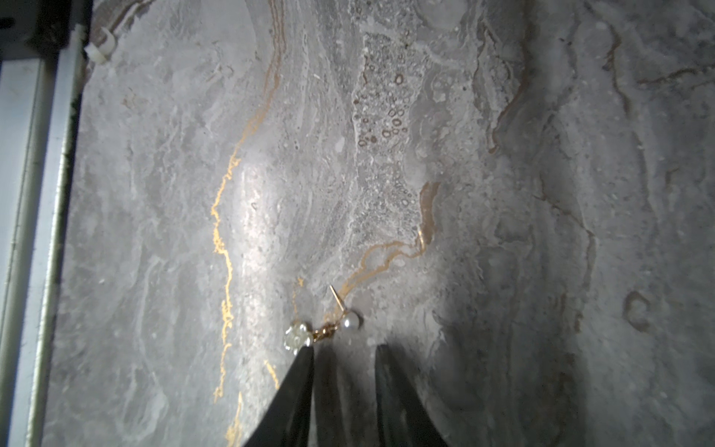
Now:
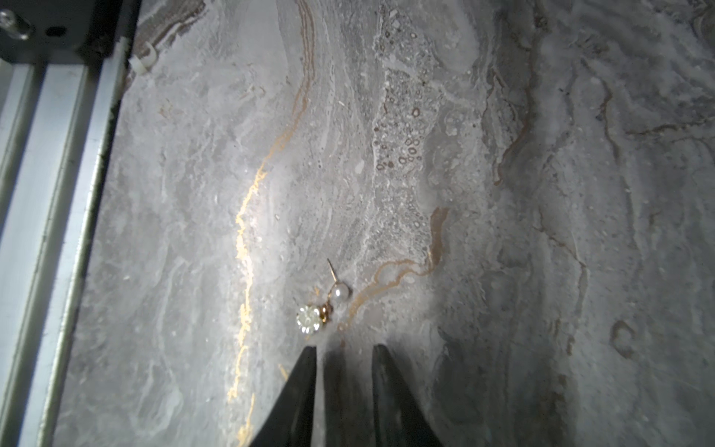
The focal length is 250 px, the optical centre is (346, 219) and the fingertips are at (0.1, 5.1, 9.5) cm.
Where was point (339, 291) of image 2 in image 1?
[324, 279]
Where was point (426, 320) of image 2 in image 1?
[419, 304]
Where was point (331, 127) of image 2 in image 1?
[307, 104]
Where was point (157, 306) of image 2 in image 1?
[135, 308]
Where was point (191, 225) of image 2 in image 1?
[165, 221]
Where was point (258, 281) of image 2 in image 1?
[237, 275]
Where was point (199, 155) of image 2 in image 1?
[167, 146]
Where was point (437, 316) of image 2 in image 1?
[431, 299]
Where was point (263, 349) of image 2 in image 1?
[248, 346]
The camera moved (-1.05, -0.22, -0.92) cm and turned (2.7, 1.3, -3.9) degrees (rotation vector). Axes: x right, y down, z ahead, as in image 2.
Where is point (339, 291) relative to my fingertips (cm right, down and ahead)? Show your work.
Same point in image 1: (324, 279)
Lens distortion: small
Corrected for the turn = (324, 279) rotated by (-2.7, -1.3, 3.9) degrees = (313, 290)
Disparity in x = 313 - 339 = -26 px
Pixels from centre = 313 - 346 = -33 px
Depth = (focal length · move right - pixels from centre · move ahead) / disparity = (250 · (-1.05) - (-33) · (-0.92)) / (-26) = (-262.5 - 30.36) / (-26) = -292.86 / (-26) = 11.3 cm
Right of the camera ≈ -0.3 cm
Down from the camera ≈ 3.0 cm
Offset = (right, down, depth) - fingertips = (-0.3, 3.0, 11.3) - (0.1, 5.1, 9.5) = (-0.4, -2.1, 1.8) cm
Between the fingers? no
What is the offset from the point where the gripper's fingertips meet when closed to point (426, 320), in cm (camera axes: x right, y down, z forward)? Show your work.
Same point in image 1: (419, 304)
Lens distortion: small
Corrected for the turn = (419, 304) rotated by (-2.7, -1.3, 3.9) degrees = (408, 321)
Disparity in x = 408 - 426 = -18 px
Pixels from centre = 408 - 346 = 62 px
Depth = (focal length · move right - pixels from centre · move ahead) / disparity = (250 · (-1.05) - 62 · (-0.92)) / (-18) = (-262.5 - (-57.04)) / (-18) = -205.46 / (-18) = 11.4 cm
Right of the camera ≈ 3.6 cm
Down from the camera ≈ 4.3 cm
Offset = (right, down, depth) - fingertips = (3.6, 4.3, 11.4) - (0.1, 5.1, 9.5) = (3.5, -0.8, 1.9) cm
Between the fingers? no
